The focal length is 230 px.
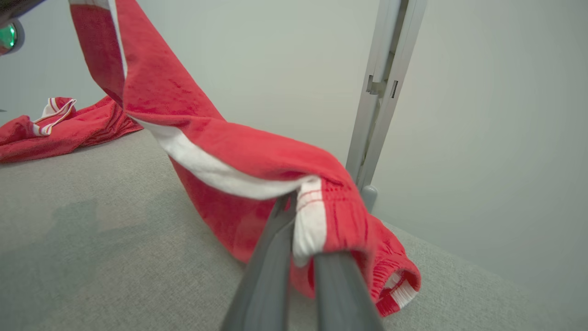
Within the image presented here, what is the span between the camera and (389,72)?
463 mm

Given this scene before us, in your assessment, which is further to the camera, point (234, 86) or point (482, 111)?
point (234, 86)

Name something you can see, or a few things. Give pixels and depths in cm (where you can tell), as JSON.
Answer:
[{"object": "coarse woven bench", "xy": [92, 239], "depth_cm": 22.2}, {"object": "garment", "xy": [238, 151]}]

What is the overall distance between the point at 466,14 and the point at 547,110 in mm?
204

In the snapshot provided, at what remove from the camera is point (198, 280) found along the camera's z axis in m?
0.20

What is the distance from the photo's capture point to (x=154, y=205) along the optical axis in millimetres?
271

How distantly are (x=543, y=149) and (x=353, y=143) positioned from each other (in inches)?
13.44

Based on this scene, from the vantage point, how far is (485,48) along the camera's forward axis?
14.38 inches

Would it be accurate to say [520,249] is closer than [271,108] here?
Yes

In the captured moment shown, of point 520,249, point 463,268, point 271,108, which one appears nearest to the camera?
point 463,268

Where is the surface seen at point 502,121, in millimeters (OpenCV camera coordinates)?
(366, -75, 387)

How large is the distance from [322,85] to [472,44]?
295 millimetres

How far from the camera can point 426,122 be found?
1.499ft

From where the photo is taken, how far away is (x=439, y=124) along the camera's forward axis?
0.44 m

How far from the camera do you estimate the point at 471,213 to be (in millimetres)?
469

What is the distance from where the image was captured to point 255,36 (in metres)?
0.61

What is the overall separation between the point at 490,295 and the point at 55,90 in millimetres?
1189

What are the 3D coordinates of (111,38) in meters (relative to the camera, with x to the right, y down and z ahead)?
(-0.138, -0.096, 0.166)
